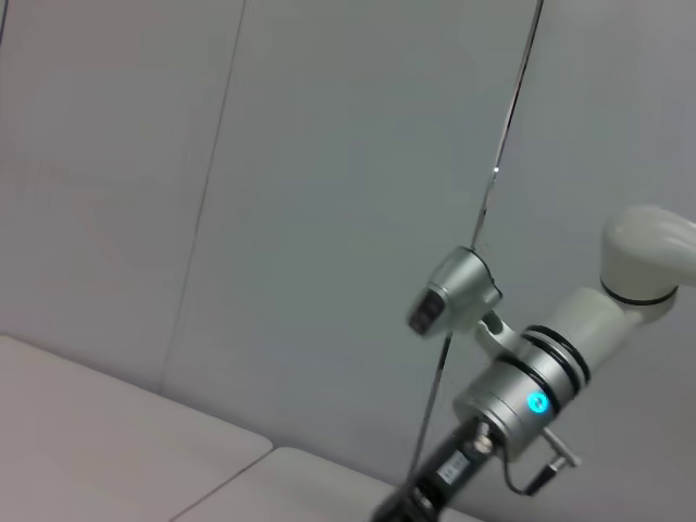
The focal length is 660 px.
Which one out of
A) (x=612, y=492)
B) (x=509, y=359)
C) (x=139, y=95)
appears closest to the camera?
(x=509, y=359)

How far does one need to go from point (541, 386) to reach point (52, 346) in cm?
75.8

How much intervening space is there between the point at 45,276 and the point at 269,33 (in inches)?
19.16

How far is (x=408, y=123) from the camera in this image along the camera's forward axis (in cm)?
82.8

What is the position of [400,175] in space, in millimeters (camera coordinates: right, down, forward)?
(76, -113, 834)

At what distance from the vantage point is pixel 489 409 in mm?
500

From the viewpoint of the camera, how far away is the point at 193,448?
2.645 feet

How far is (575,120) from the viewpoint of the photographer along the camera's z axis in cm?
77.0

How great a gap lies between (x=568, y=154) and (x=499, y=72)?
0.418 feet

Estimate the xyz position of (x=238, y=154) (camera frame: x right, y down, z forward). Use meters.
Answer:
(-0.138, -0.149, 0.898)

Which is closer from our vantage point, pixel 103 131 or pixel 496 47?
pixel 496 47

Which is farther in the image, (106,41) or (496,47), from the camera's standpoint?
(106,41)

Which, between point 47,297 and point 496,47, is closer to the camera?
point 496,47

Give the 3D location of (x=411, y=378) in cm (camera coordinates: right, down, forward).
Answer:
(9.0, 14.5, 84.2)

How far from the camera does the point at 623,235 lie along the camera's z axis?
519 millimetres

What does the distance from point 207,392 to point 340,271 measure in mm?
260

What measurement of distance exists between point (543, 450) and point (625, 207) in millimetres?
303

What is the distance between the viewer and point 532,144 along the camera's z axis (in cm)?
78.5

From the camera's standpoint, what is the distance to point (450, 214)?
2.684ft

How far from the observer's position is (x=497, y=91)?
0.794 metres

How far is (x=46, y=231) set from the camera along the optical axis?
0.988 meters

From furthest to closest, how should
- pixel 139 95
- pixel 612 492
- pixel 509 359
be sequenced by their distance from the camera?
pixel 139 95, pixel 612 492, pixel 509 359

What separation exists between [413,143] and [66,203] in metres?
0.517
